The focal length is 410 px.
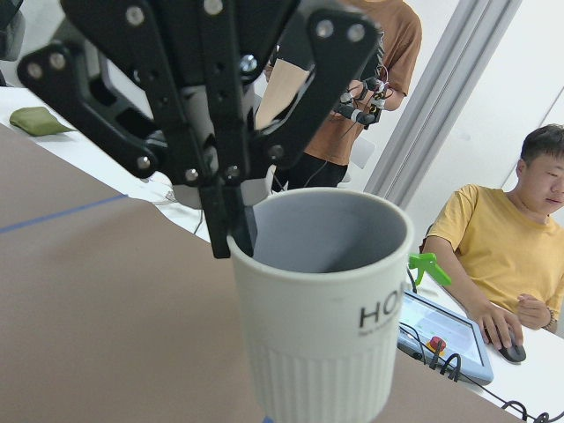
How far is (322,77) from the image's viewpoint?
133 mm

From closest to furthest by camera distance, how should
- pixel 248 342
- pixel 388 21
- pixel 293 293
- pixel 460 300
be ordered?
pixel 293 293 < pixel 248 342 < pixel 460 300 < pixel 388 21

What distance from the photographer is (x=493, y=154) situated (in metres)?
2.234

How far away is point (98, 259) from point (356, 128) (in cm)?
126.6

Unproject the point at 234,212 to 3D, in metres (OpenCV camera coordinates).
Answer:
(-0.019, 0.001, 0.161)

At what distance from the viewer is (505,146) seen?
2.208m

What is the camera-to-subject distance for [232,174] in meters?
0.152

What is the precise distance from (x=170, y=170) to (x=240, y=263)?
45mm

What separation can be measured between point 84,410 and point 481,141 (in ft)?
7.665

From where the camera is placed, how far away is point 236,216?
0.162 metres

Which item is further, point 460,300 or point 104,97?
point 460,300

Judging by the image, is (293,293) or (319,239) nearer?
(293,293)

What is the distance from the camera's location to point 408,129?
1.671 feet

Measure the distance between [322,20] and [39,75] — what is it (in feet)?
0.317

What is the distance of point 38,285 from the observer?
1.479 ft

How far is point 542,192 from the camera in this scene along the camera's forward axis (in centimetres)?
131.0

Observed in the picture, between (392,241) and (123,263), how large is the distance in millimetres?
444

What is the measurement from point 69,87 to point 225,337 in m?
0.403

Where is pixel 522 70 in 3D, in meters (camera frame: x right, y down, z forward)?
(1.230, -0.722, 2.091)

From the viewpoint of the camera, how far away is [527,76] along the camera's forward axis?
2.091 meters

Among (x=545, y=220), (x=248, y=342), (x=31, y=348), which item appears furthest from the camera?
(x=545, y=220)

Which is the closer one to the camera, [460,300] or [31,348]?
[31,348]

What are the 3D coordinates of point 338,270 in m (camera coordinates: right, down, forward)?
(0.032, 0.034, 0.231)
